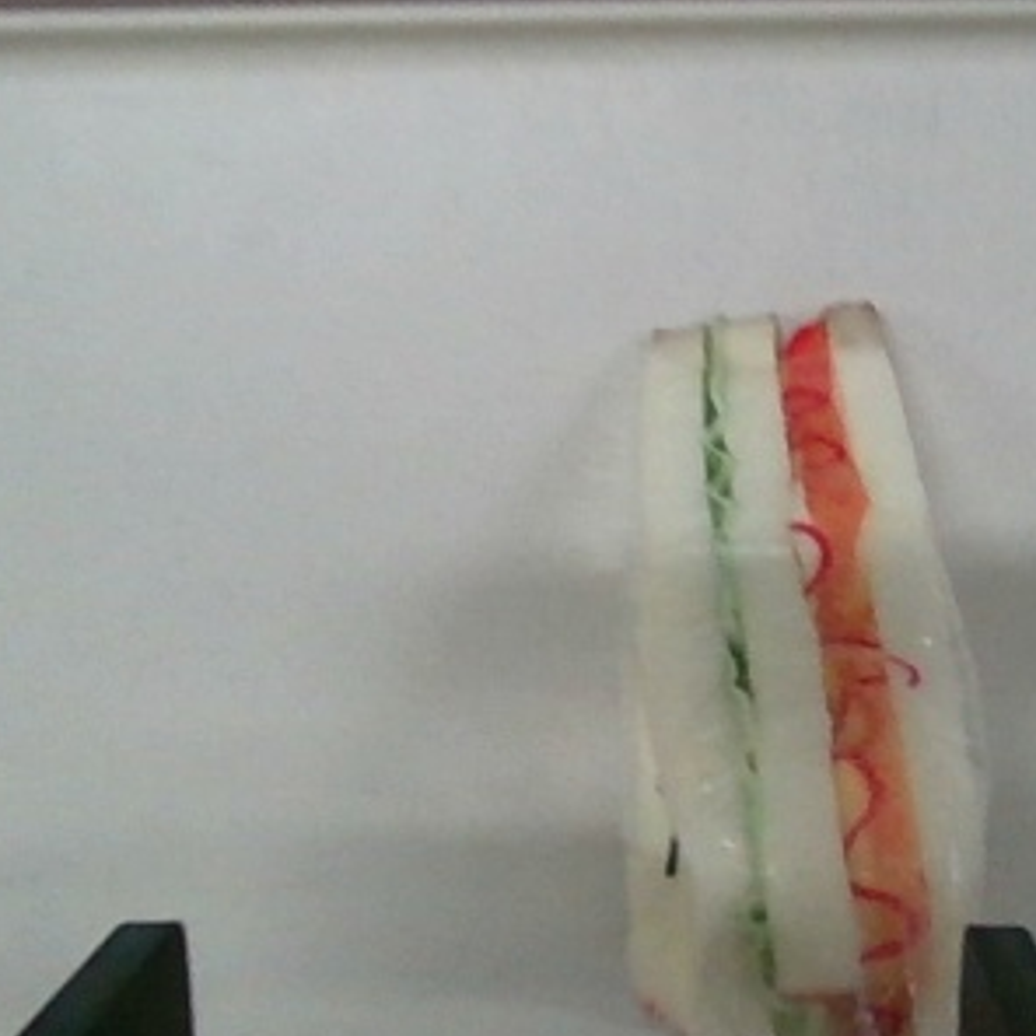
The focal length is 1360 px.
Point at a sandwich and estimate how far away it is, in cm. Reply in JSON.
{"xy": [792, 712], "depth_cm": 20.6}
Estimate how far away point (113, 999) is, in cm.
13.0
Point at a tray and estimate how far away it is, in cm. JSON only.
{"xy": [89, 537], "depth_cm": 28.4}
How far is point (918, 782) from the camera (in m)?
0.206
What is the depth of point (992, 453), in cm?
28.4
